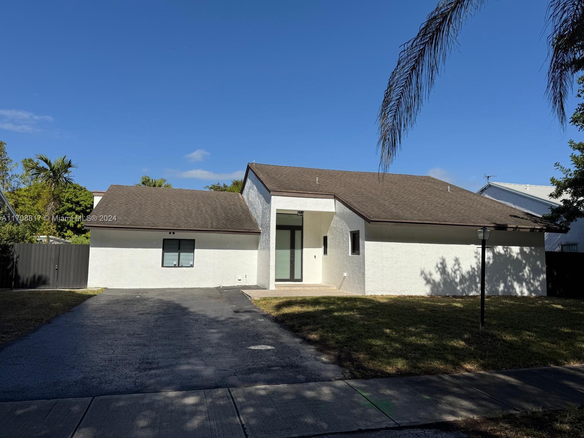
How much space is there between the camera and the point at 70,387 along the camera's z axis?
14.4 feet

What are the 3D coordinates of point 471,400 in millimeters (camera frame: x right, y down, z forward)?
(2057, 2074, 4215)

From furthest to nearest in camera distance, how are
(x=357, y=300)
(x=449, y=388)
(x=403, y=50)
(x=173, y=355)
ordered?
(x=357, y=300) → (x=173, y=355) → (x=449, y=388) → (x=403, y=50)

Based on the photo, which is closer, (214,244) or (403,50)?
(403,50)

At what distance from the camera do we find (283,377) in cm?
495

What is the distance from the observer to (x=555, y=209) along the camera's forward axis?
14906 mm

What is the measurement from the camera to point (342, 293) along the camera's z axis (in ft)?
45.1

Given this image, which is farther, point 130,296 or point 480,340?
point 130,296

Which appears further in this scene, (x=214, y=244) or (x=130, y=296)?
(x=214, y=244)

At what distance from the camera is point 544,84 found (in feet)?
14.0

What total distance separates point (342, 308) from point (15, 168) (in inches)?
1636

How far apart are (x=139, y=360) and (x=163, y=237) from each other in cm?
1068

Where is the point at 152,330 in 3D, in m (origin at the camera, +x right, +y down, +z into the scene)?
(-2.97, 2.37, 7.84)

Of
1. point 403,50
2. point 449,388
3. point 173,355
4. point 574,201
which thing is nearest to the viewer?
point 403,50

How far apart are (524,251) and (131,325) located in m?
14.3

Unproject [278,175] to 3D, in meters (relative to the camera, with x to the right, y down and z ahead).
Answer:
(-0.65, -2.06, 17.41)

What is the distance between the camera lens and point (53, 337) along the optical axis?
696 centimetres

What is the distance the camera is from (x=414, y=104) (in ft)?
12.3

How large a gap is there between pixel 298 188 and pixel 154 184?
2607 cm

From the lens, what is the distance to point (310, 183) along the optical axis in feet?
53.9

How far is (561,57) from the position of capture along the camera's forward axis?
13.6 ft

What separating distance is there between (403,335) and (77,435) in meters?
5.58

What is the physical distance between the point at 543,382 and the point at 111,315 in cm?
920
